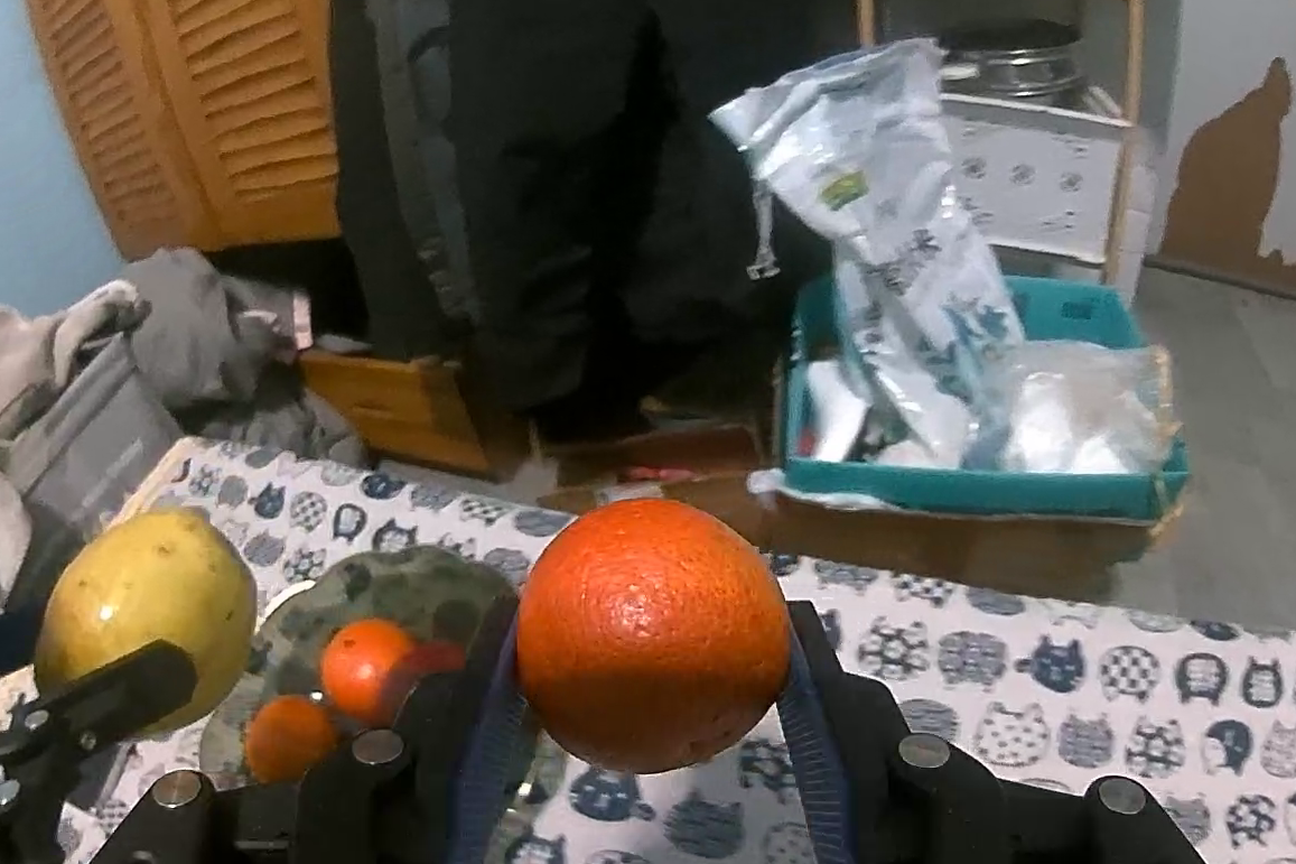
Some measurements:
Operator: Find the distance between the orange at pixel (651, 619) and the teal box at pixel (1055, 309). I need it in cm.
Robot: approximately 70.6 centimetres
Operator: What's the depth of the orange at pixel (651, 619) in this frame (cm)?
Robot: approximately 9.4 centimetres
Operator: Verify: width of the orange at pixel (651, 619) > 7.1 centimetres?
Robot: no
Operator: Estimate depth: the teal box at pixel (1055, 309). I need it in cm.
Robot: approximately 63.0 centimetres
